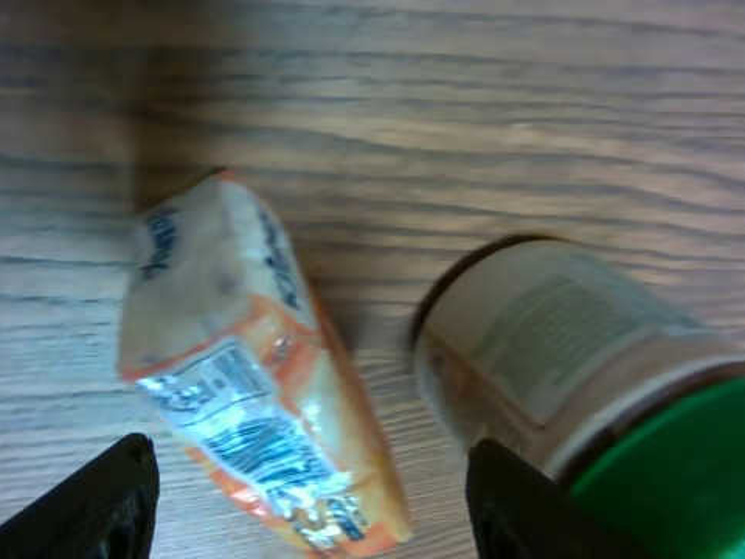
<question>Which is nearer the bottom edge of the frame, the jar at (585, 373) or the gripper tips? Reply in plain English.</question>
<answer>The gripper tips are nearer the bottom of the frame than the jar at (585, 373).</answer>
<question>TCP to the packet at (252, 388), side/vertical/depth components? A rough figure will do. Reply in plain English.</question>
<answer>1 cm left, 2 cm up and 1 cm back in the hand's frame.</answer>
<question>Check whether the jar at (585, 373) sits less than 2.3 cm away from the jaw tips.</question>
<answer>No.</answer>
